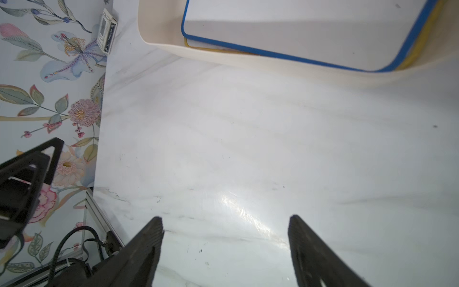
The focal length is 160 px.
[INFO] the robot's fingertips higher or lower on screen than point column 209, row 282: higher
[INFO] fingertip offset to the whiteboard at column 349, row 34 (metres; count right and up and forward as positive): 0.131, 0.104, 0.137
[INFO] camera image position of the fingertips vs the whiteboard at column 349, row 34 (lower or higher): lower
